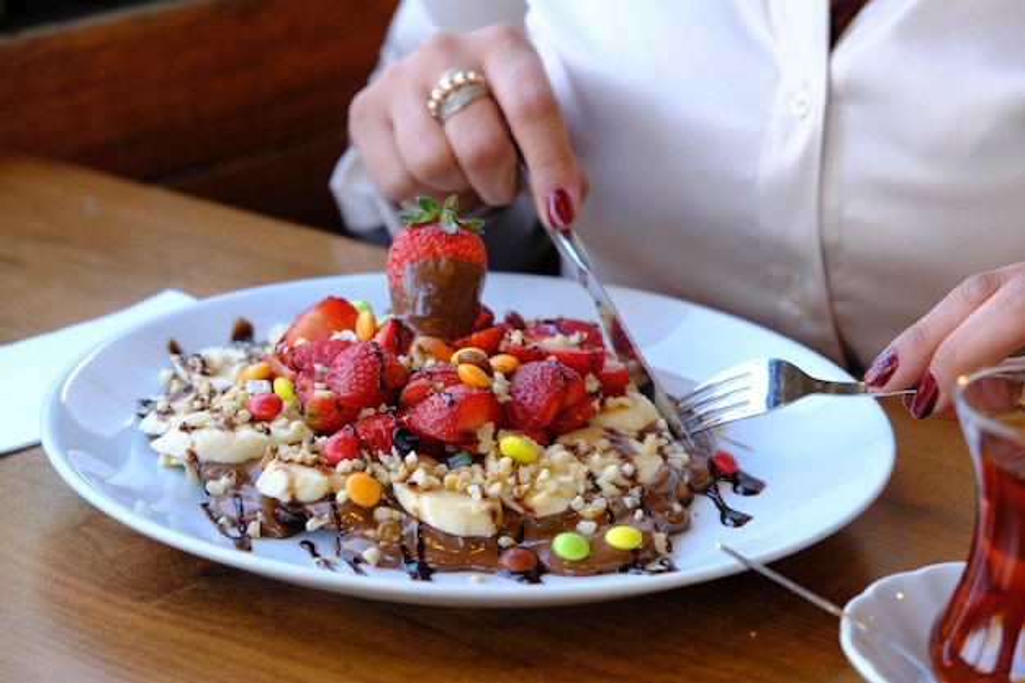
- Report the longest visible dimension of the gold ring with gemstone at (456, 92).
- 26 mm
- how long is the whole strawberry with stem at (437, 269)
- 48 mm
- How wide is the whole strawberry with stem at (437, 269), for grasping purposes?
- 34 mm
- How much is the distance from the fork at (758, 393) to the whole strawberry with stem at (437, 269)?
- 119 mm
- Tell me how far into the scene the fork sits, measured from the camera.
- 625 mm
